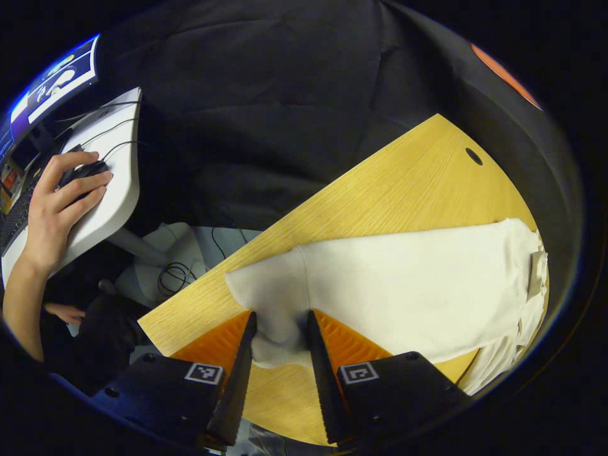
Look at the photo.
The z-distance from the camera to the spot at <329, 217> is 16 centimeters.
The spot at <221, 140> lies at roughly 58 centimeters from the camera.
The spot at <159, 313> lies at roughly 11 centimeters from the camera.
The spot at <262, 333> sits 12 centimeters from the camera.
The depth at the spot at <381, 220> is 17 centimeters.
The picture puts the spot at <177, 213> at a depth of 87 centimeters.
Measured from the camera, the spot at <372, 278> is 15 centimeters away.
